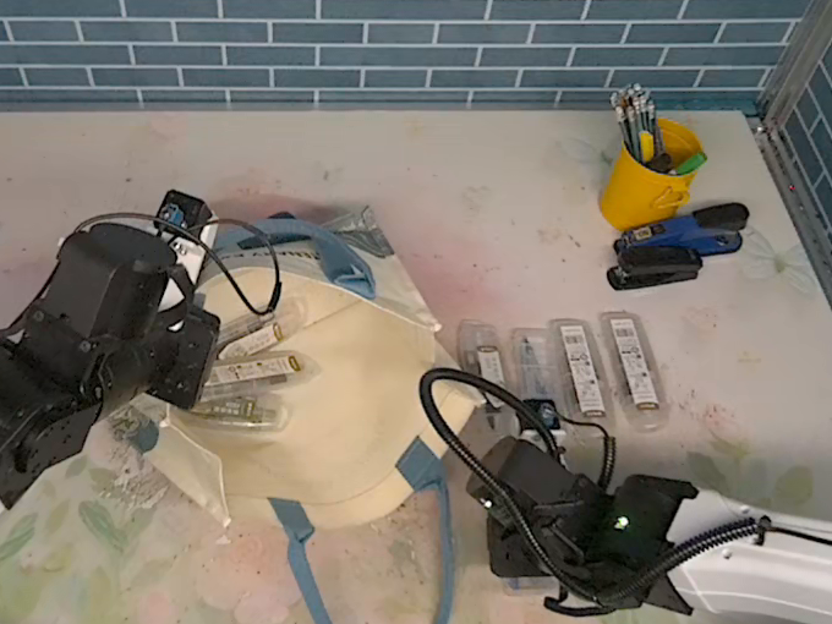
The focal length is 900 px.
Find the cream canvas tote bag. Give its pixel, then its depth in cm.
(379, 419), 92.3 cm
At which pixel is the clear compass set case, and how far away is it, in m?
(480, 345), 0.993 m
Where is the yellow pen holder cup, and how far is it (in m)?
(636, 196), 1.046 m
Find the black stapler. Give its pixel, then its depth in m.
(638, 264), 1.035 m
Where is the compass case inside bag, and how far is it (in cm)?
(229, 373), 93.3 cm
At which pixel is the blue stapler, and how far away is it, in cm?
(720, 225), 107.6 cm
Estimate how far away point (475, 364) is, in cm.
97.8
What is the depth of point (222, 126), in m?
1.242
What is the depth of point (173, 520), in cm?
88.2
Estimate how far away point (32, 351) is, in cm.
53.8
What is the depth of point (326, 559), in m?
0.855
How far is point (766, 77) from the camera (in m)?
1.258
